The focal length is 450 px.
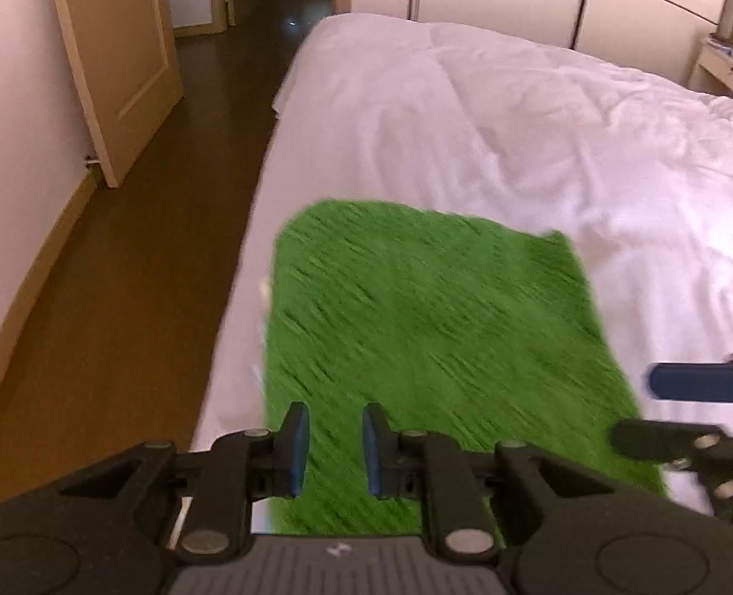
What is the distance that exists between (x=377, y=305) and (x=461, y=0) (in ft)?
6.218

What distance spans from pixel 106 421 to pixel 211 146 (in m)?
1.102

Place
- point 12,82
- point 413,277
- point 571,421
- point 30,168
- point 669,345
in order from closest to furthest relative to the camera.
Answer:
1. point 571,421
2. point 413,277
3. point 669,345
4. point 12,82
5. point 30,168

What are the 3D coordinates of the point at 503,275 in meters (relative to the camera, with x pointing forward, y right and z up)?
(0.256, 0.080, 0.013)

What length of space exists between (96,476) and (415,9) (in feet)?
6.597

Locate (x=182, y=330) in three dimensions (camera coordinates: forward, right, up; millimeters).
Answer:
(1030, -445, -79)

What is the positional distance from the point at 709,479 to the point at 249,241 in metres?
0.410

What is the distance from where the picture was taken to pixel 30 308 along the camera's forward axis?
1.002 m

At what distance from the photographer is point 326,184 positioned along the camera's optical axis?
0.461m

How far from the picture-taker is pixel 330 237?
0.255 metres

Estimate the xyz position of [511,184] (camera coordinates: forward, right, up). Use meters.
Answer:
(0.475, 0.162, 0.126)

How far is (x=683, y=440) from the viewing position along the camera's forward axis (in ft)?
0.423

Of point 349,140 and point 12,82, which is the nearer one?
point 349,140

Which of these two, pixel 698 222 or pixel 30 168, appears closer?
pixel 698 222

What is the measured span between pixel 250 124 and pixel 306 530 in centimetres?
175.4

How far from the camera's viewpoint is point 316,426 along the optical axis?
0.599 feet

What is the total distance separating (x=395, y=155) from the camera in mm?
497

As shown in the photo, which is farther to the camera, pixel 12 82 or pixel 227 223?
pixel 227 223

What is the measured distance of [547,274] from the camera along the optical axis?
270 mm

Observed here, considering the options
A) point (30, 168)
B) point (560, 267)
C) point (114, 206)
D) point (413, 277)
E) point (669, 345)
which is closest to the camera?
point (413, 277)

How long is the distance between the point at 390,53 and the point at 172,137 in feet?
3.901

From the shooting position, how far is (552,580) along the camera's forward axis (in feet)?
0.161

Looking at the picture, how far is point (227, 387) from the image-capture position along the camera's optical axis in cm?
32.5
